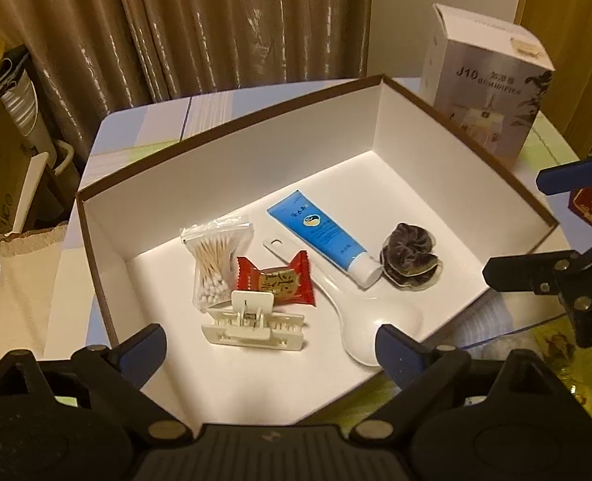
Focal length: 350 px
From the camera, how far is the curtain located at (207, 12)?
About 110.9 centimetres

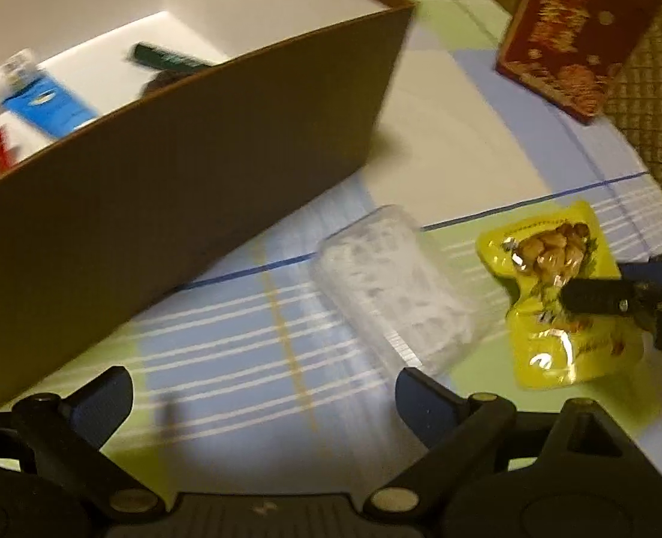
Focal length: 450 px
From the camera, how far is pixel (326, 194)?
About 26.0 centimetres

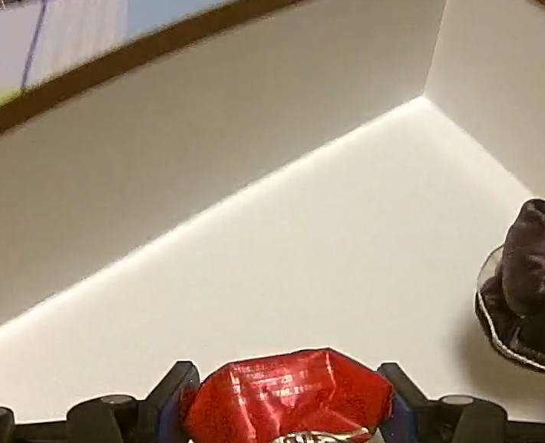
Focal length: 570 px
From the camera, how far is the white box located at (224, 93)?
About 24.4 centimetres

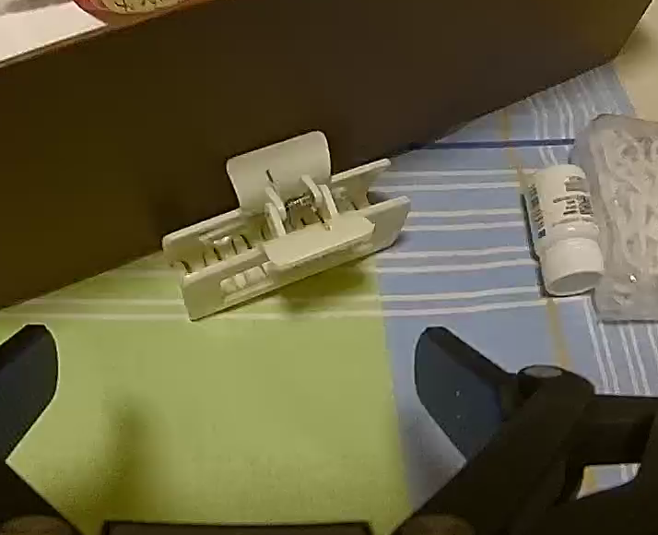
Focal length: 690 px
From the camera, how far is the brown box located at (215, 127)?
About 19.6 centimetres

